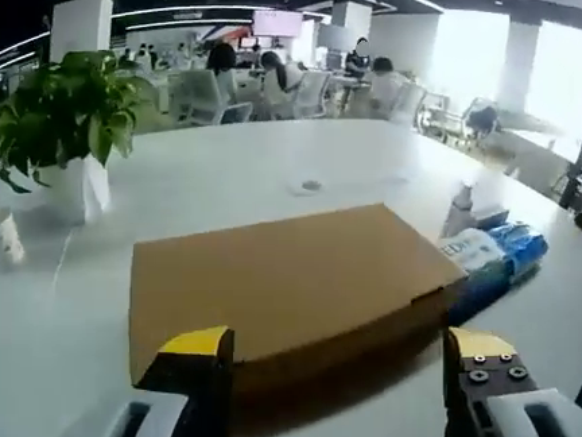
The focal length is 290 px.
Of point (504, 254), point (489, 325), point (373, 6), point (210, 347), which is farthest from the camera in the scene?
point (373, 6)

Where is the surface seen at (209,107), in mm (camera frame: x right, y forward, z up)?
(-779, 2429, 1011)

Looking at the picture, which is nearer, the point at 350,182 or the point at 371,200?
the point at 371,200

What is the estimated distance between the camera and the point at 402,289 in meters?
0.22

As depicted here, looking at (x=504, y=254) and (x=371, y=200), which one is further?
(x=371, y=200)

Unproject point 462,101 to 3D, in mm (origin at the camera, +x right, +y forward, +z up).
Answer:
(3000, 4096, 2099)

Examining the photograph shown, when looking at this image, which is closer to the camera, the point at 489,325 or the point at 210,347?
the point at 210,347

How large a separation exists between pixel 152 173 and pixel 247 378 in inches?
22.57

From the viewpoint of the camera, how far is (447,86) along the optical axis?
4.26 metres

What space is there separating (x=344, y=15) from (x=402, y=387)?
6662 mm

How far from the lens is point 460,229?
0.38 metres

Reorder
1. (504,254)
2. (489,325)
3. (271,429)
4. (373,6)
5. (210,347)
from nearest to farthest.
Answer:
(210,347) → (271,429) → (489,325) → (504,254) → (373,6)

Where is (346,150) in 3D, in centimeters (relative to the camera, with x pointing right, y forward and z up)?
(16.1, 80.8, 20.0)

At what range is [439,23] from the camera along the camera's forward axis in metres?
4.06

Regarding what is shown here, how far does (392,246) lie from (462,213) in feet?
0.62

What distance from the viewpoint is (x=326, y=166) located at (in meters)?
0.69

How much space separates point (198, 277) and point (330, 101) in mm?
3218

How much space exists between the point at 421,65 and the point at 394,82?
2975 millimetres

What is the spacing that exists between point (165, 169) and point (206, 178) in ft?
0.43

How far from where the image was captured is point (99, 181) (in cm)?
44.4

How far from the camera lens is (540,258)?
34.2 cm

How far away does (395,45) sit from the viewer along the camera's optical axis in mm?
5063

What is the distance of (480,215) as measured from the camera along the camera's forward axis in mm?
386
